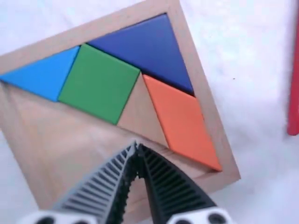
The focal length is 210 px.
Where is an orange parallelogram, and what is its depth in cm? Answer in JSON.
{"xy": [180, 121], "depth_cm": 12.7}
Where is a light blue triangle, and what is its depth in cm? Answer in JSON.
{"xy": [44, 75], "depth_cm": 11.8}
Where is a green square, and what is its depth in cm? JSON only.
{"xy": [98, 81], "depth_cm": 12.1}
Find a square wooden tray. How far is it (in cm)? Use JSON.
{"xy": [205, 107], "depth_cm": 13.0}
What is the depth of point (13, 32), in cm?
12.3
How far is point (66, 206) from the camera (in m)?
0.080
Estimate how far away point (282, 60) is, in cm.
13.5
